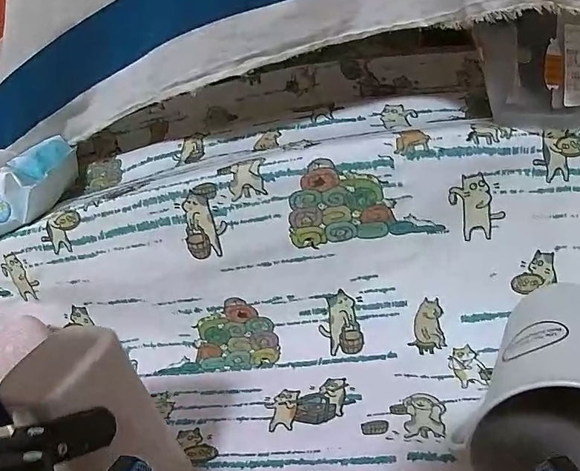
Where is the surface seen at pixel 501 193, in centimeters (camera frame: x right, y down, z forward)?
(15.0, -3.5, 30.2)

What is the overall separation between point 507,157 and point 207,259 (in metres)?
0.23

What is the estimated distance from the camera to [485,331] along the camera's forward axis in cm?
31.5

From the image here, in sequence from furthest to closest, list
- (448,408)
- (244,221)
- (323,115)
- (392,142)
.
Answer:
(323,115) → (244,221) → (392,142) → (448,408)

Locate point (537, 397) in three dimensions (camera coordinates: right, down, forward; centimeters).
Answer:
(14.7, 9.2, 22.9)

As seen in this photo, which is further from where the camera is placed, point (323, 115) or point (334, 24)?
point (323, 115)

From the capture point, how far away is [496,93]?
0.976 feet

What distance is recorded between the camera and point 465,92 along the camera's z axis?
1.271ft

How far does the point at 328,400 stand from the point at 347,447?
1.97 inches

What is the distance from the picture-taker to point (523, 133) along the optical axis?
28.8 cm

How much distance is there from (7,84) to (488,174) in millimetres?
448

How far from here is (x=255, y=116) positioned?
18.09 inches

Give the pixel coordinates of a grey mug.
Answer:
[561,391]

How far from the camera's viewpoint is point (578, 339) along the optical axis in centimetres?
17.2

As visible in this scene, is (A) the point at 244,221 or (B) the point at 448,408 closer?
(B) the point at 448,408

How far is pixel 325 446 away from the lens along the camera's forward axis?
24.7 centimetres

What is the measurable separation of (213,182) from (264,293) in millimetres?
94

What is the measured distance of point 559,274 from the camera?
30.8 centimetres
